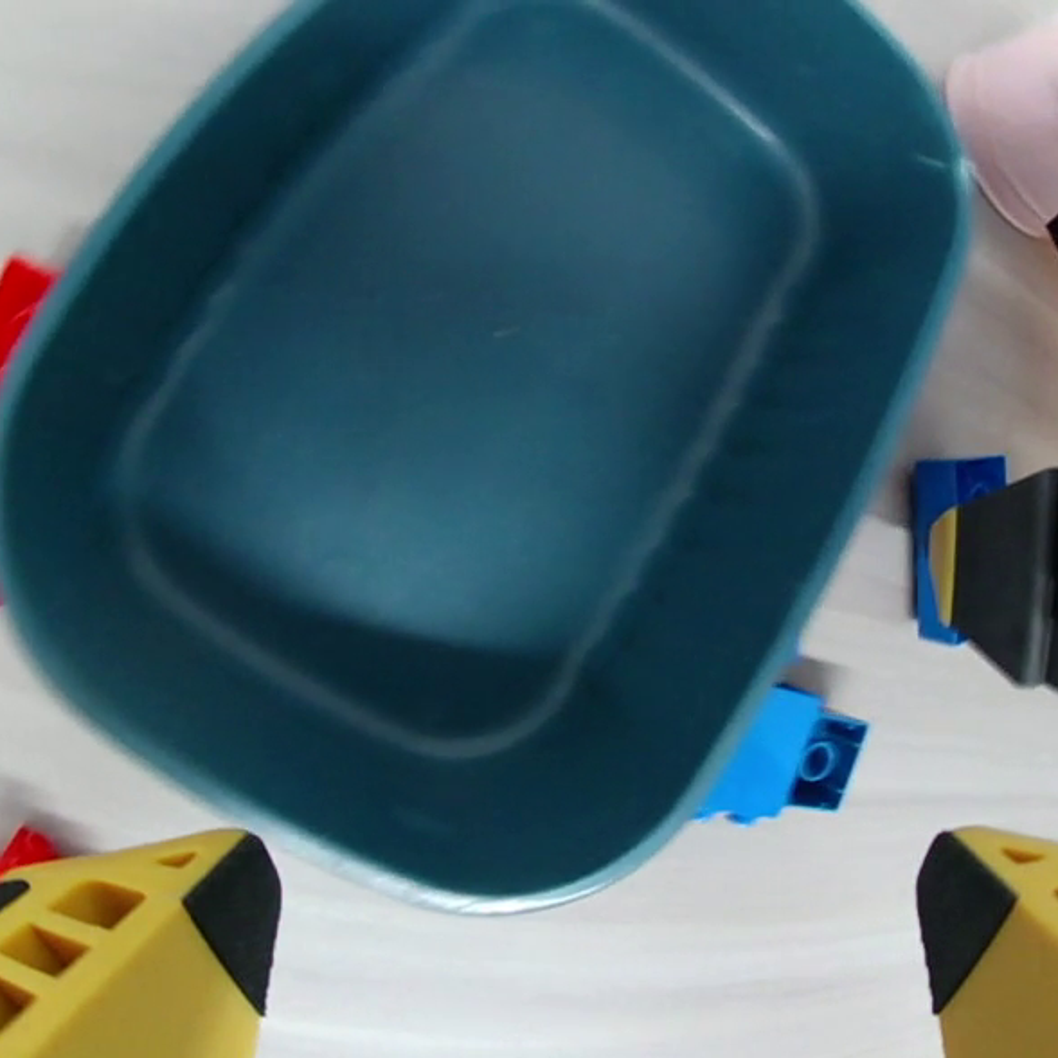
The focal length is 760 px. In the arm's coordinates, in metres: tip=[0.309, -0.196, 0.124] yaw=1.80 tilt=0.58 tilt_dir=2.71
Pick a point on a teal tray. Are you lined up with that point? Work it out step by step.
Teal tray: at (477, 396)
Where the gripper would land: (418, 701)
Gap right in the image ≈ 0.016 m
Gap up in the image ≈ 0.081 m
Image right, in the arm's axes = (cos(yaw), sin(yaw)) = (cos(1.80), sin(1.80)) = (-0.227, 0.974)
Image up, in the arm's axes = (-sin(yaw), cos(yaw)) = (-0.974, -0.227)
Move = gap right × image right + gap up × image up = 0.016 × (-0.227, 0.974) + 0.081 × (-0.974, -0.227) = (-0.083, -0.003) m
Goal = tip + move = (0.309, -0.196) + (-0.083, -0.003) = (0.226, -0.199) m
Length of the move = √((-0.083)² + (-0.003)²) = 0.083 m
Lined up (within 0.02 m)? 0.083 ≥ 0.02, so no
